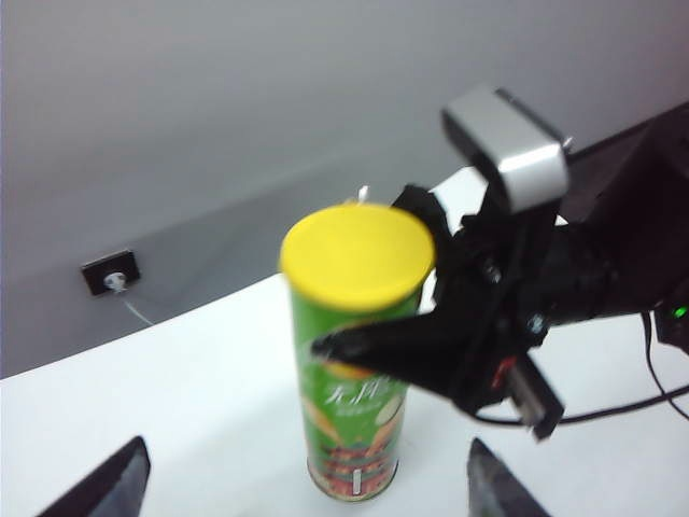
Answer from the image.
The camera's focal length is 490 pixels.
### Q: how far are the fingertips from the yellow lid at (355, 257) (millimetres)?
129

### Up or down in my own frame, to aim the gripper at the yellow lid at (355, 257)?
down

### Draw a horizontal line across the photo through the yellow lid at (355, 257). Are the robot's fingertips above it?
no

